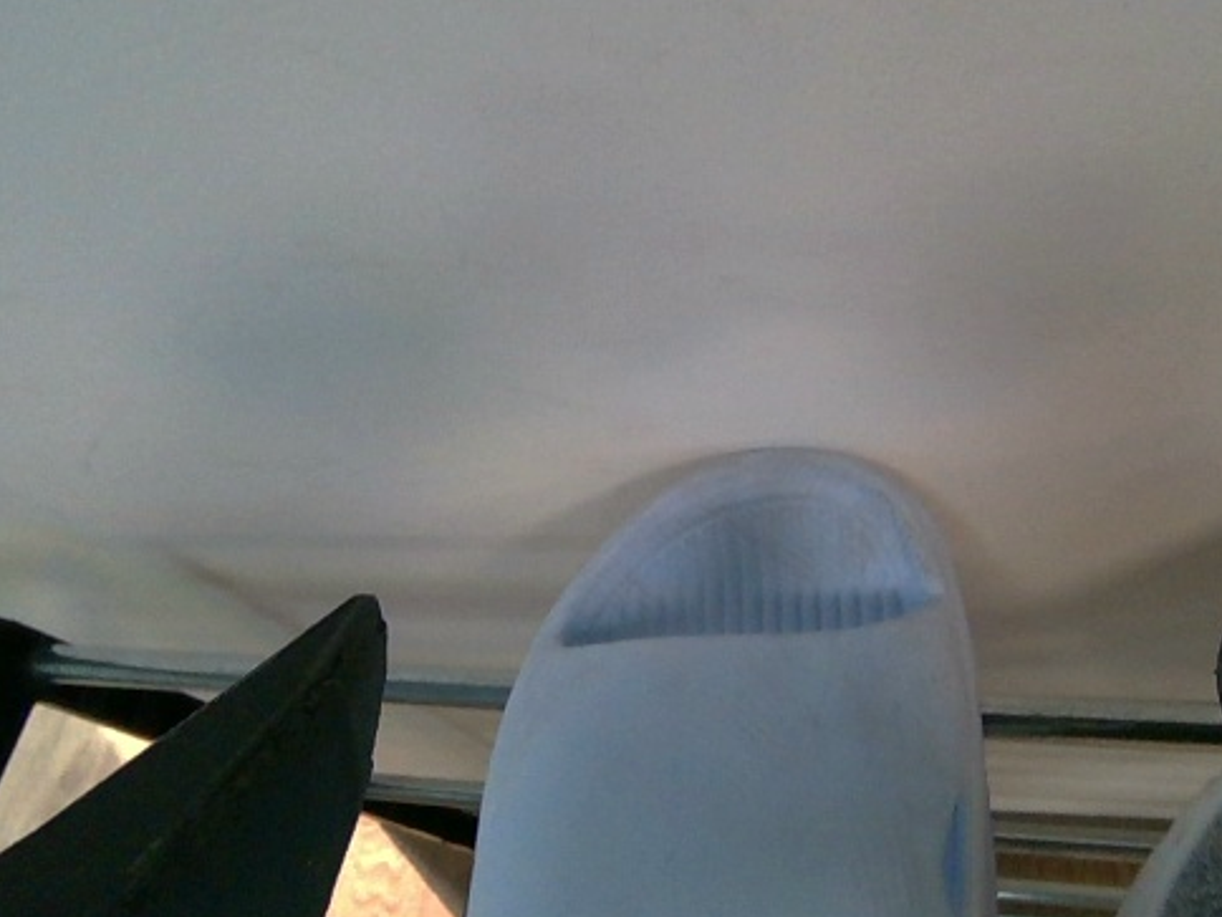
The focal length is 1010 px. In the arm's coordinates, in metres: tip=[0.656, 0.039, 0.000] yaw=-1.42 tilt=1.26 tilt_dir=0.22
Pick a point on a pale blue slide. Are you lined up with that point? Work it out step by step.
Pale blue slide: at (735, 812)
Where the gripper would land if it went straight down: (872, 854)
Gap right in the picture: about -0.019 m
Gap up in the picture: about 0.006 m
Picture right, in the arm's axes = (cos(yaw), sin(yaw)) = (cos(-1.42), sin(-1.42)) = (0.150, -0.989)
Picture up, in the arm's axes = (-sin(yaw), cos(yaw)) = (0.989, 0.150)
Move = gap right * picture right + gap up * picture up = -0.019 * (0.150, -0.989) + 0.006 * (0.989, 0.150) = (0.003, 0.020) m
Target = tip + move = (0.656, 0.039) + (0.003, 0.020) = (0.659, 0.059) m
Distance to move = sqrt(0.003^2 + 0.020^2) = 0.02022 m
Lined up (within 0.02 m)? 0.02022 >= 0.02, so no
